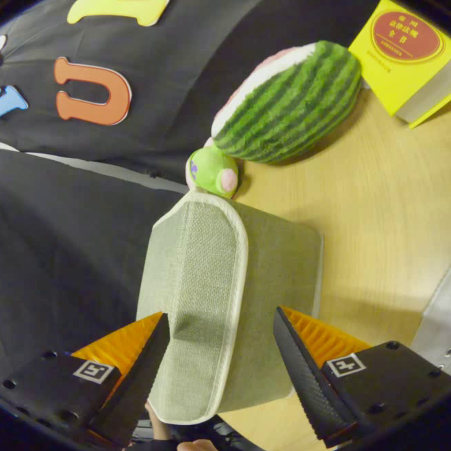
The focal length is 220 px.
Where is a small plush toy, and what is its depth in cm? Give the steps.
Pixel: (213, 171)
Opposite edges: (187, 163), (240, 177)
Size in pixels = √((240 − 187)² + (177 − 163)²) = 55 px
Physical size ≈ 12.2 cm
Distance = focal length × physical size ÷ size in pixels = 220 × 12.2 ÷ 55 = 48.8 cm
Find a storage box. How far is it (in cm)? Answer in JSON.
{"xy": [224, 301], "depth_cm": 15.6}
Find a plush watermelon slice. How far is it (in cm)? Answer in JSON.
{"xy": [289, 102], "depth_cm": 23.7}
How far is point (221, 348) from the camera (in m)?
0.14
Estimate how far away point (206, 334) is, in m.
0.15
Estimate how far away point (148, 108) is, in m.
0.59
